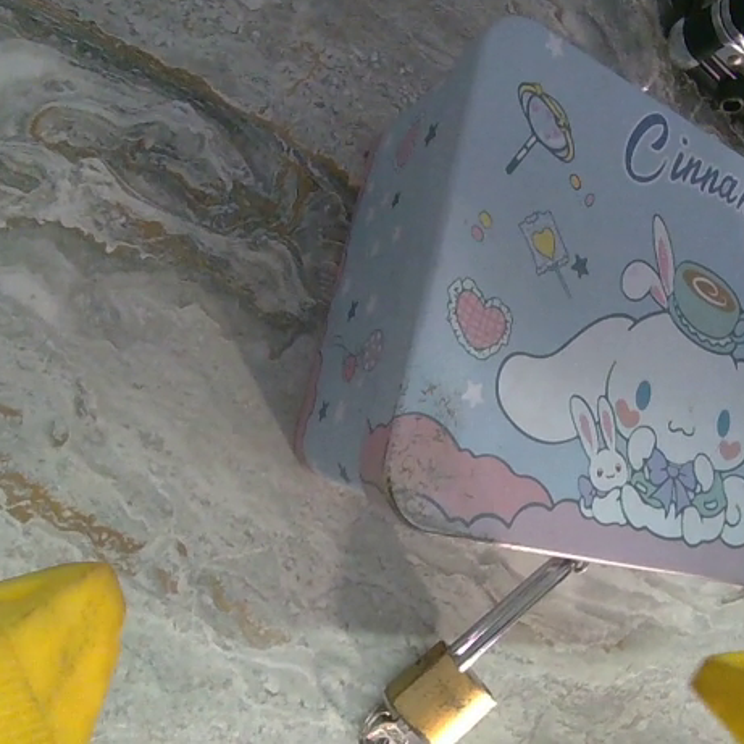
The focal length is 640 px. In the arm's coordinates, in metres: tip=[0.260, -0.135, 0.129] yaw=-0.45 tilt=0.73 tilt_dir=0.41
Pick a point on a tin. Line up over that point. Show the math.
Tin: at (596, 292)
Spot straight below the gripper: (247, 501)
Error right in the image ≈ 0.072 m
Error up in the image ≈ 0.058 m
Image right, in the arm's axes = (cos(yaw), sin(yaw)) = (cos(-0.45), sin(-0.45)) = (0.900, -0.435)
Image up, in the arm's axes = (-sin(yaw), cos(yaw)) = (0.435, 0.900)
Move = error right × image right + error up × image up = 0.072 × (0.900, -0.435) + 0.058 × (0.435, 0.900) = (0.090, 0.021) m
Goal = tip + move = (0.260, -0.135) + (0.090, 0.021) = (0.350, -0.114) m
Distance to move = √(0.090² + 0.021²) = 0.092 m
Already lined up (within 0.02 m)? 0.092 ≥ 0.02, so no
